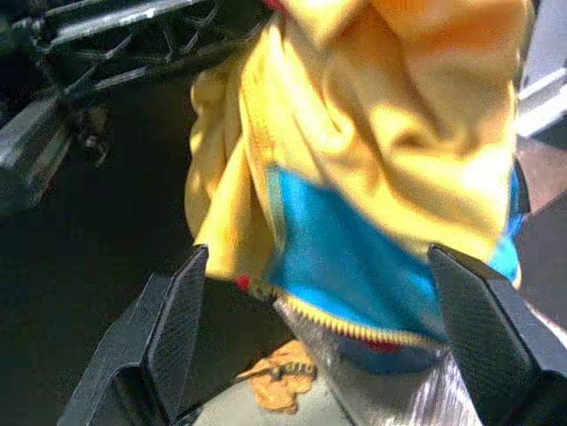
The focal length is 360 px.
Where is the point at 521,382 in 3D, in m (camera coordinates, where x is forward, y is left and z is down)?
(0.068, -0.045, 0.032)

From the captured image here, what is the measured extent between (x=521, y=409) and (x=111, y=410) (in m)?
0.077

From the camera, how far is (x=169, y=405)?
0.076 m

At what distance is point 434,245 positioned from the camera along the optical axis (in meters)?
0.111

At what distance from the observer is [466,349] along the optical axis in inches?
3.50

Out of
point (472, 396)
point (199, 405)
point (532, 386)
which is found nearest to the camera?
point (532, 386)

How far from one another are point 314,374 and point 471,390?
69.0cm

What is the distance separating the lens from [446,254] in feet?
0.338

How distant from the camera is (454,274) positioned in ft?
0.319

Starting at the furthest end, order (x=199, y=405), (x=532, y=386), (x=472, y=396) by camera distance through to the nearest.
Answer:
1. (x=199, y=405)
2. (x=472, y=396)
3. (x=532, y=386)

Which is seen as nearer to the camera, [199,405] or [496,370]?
[496,370]

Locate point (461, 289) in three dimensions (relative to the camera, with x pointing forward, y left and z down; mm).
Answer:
(94, -46, 21)

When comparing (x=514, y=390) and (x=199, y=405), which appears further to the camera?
(x=199, y=405)

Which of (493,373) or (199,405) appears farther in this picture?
(199,405)

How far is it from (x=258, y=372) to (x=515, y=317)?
74.5 centimetres

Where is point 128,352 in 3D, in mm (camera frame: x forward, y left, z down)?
(69, 30, 27)

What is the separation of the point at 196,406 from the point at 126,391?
2.494 feet

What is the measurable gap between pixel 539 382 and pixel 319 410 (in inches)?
28.02

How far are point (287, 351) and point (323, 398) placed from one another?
0.383ft

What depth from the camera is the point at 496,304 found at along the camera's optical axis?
0.261 feet

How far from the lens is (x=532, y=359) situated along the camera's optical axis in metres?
0.067

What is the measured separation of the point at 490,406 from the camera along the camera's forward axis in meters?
0.079

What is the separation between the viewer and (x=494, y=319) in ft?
0.257
